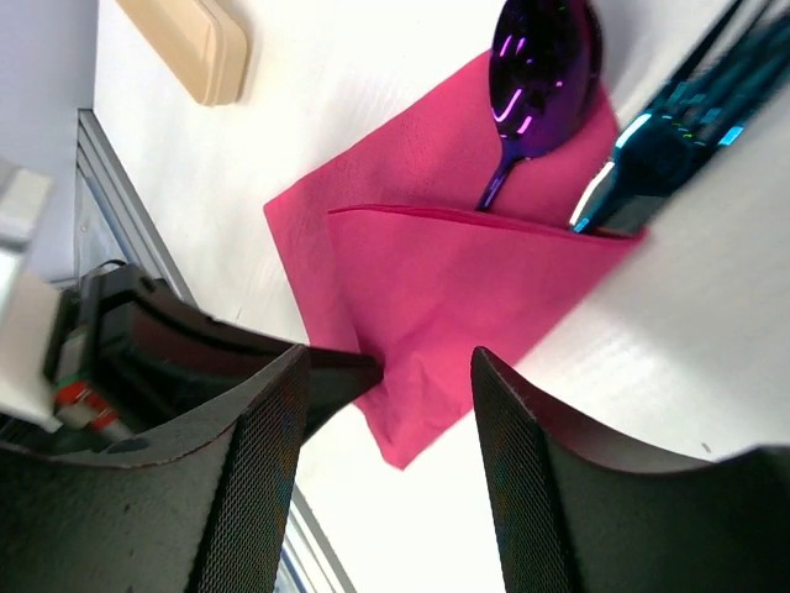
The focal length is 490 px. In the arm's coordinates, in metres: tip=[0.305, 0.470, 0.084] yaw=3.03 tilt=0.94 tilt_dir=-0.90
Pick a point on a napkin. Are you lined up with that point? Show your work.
Napkin: at (410, 278)
Going straight down, the gripper lands at: (493, 314)
Offset right in the image ≈ -0.039 m
Offset up in the image ≈ 0.009 m
Image right, in the arm's axes = (cos(yaw), sin(yaw)) = (cos(3.03), sin(3.03)) = (-0.994, 0.111)
Image up, in the arm's axes = (-sin(yaw), cos(yaw)) = (-0.111, -0.994)
Move = offset right × image right + offset up × image up = -0.039 × (-0.994, 0.111) + 0.009 × (-0.111, -0.994) = (0.038, -0.013) m
Goal = tip + move = (0.305, 0.470) + (0.038, -0.013) = (0.343, 0.457) m
Distance to move = √(0.038² + (-0.013)²) = 0.040 m
Lined up (within 0.02 m)? 0.040 ≥ 0.02, so no
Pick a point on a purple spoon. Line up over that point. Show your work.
Purple spoon: at (547, 52)
Going straight down, the gripper lands at: (493, 314)
Offset right in the image ≈ 0.024 m
Offset up in the image ≈ 0.087 m
Image right, in the arm's axes = (cos(yaw), sin(yaw)) = (cos(3.03), sin(3.03)) = (-0.994, 0.111)
Image up, in the arm's axes = (-sin(yaw), cos(yaw)) = (-0.111, -0.994)
Move = offset right × image right + offset up × image up = 0.024 × (-0.994, 0.111) + 0.087 × (-0.111, -0.994) = (-0.034, -0.084) m
Goal = tip + move = (0.305, 0.470) + (-0.034, -0.084) = (0.271, 0.386) m
Distance to move = √((-0.034)² + (-0.084)²) = 0.091 m
Lined up already (within 0.02 m)? 0.091 ≥ 0.02, so no
